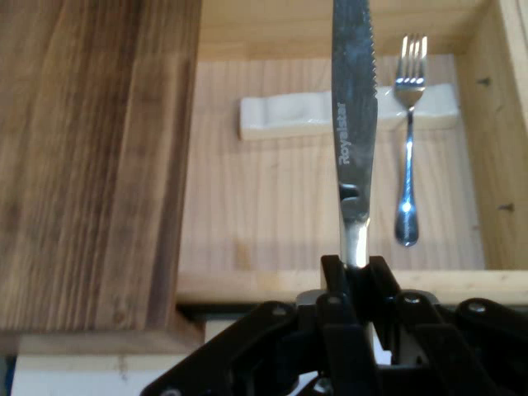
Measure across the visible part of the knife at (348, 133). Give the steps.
True span ≈ 1.4 cm
Endpoints: (334, 134), (375, 132)
Span in the image = √((375 − 334)² + (134 − 132)²) = 41 px
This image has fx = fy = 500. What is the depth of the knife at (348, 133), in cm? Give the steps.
Depth = focal length × true span ÷ span in the image = 500 × 1.4 ÷ 41 = 17.1 cm
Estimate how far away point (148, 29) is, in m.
0.432
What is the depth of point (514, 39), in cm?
43.2
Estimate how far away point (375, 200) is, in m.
0.473
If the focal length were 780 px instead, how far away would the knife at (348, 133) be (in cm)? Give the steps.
Depth = focal length × true span ÷ span in the image = 780 × 1.4 ÷ 41 = 26.6 cm
